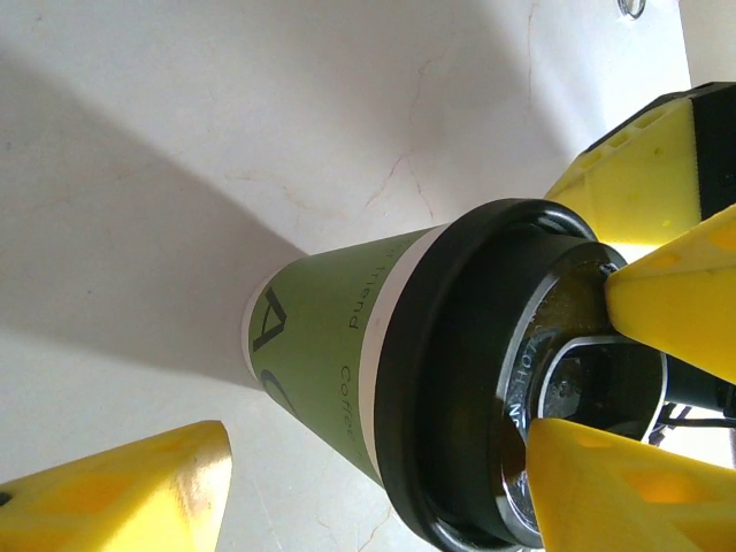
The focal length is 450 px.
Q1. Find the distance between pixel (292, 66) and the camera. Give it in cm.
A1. 19 centimeters.

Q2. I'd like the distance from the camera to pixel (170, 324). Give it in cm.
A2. 17 centimeters.

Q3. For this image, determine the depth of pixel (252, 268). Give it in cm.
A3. 18 centimeters.

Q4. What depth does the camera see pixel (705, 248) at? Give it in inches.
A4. 4 inches.

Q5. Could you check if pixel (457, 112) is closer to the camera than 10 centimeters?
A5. No.

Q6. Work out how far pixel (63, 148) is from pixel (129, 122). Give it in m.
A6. 0.02 meters.

